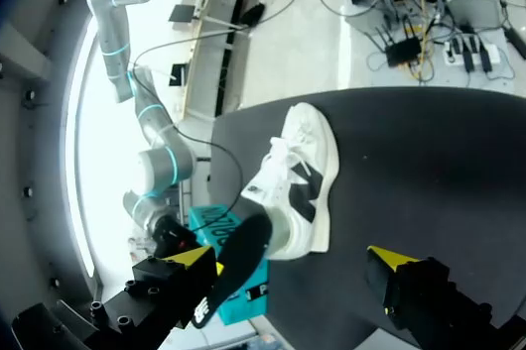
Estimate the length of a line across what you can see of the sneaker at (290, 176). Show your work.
Actual size ≈ 28.5 cm
Edges: (280, 260), (299, 102)
Apparent size = √((299 − 280)² + (260 − 102)²) = 159 px
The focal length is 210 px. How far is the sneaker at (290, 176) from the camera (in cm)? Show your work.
Depth = focal length × actual size ÷ apparent size = 210 × 28.5 ÷ 159 = 37.6 cm
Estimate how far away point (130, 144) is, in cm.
239.8
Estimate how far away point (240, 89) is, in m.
2.634
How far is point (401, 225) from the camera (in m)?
0.266
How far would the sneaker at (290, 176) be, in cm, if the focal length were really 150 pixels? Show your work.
Depth = focal length × actual size ÷ apparent size = 150 × 28.5 ÷ 159 = 26.9 cm
